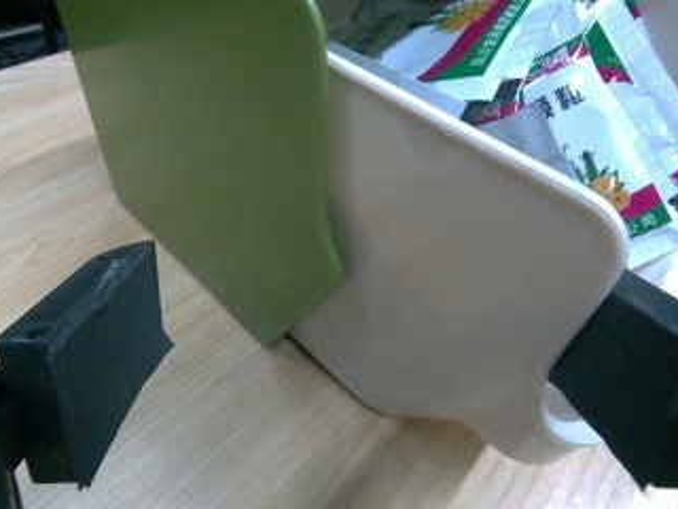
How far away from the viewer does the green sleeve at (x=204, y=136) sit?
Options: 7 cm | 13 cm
13 cm
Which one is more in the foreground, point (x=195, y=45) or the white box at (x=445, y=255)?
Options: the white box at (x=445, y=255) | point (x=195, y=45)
the white box at (x=445, y=255)
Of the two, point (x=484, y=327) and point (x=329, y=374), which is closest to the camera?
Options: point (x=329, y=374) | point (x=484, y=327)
point (x=484, y=327)
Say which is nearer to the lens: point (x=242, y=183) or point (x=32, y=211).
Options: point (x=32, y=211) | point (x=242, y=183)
point (x=242, y=183)
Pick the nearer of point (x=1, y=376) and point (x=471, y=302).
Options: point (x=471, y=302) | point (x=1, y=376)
point (x=1, y=376)
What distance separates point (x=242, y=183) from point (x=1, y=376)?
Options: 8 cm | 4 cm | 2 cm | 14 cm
8 cm
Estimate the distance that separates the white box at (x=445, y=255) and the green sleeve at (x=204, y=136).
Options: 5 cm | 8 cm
8 cm
